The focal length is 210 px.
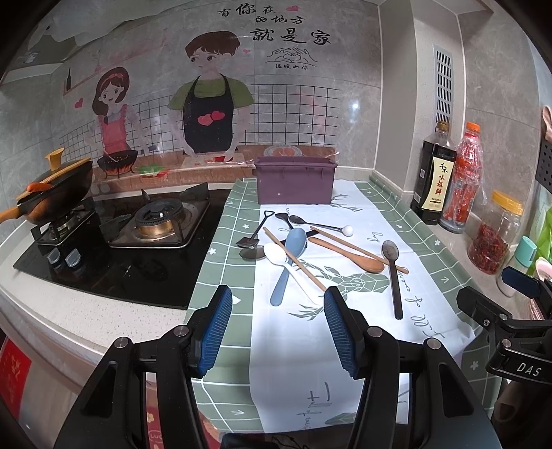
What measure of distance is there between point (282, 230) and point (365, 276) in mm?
186

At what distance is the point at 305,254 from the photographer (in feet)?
1.166

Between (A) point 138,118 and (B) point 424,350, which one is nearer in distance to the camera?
(B) point 424,350

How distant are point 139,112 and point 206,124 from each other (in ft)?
0.851

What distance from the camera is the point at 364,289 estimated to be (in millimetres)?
285

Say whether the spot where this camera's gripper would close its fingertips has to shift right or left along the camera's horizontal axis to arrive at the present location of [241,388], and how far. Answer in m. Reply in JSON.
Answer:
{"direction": "left", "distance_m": 0.035}

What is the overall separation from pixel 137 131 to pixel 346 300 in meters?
0.780

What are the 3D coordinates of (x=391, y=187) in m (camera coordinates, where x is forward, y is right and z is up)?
(0.532, 0.327, 0.133)

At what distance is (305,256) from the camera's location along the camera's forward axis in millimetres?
351

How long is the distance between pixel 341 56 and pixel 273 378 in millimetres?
761

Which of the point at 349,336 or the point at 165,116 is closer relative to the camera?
the point at 349,336

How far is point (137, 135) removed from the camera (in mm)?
558

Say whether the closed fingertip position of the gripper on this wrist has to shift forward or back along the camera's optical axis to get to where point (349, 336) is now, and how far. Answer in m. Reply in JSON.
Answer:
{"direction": "back", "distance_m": 0.056}

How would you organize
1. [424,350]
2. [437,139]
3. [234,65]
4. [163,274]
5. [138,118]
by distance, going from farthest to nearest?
[138,118], [234,65], [437,139], [163,274], [424,350]

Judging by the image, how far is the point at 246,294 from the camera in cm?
27.9

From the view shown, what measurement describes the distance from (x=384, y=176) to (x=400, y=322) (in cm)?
49.9

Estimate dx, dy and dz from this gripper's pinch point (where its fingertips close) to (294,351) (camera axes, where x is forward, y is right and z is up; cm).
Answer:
(7.6, 1.9, -9.4)

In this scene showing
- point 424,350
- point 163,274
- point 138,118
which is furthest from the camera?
point 138,118

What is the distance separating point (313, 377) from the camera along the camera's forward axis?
7.03 inches

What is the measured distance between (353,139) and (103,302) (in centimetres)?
75.8

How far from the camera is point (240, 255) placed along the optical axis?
350 millimetres

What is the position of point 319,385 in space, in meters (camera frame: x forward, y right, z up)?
(0.170, 0.043, -0.152)

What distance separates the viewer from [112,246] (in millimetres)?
350

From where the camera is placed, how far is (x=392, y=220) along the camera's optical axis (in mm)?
462

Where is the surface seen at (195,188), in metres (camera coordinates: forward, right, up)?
(0.476, -0.195, 0.108)

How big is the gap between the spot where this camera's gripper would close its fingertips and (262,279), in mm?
179

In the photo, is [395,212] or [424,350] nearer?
[424,350]
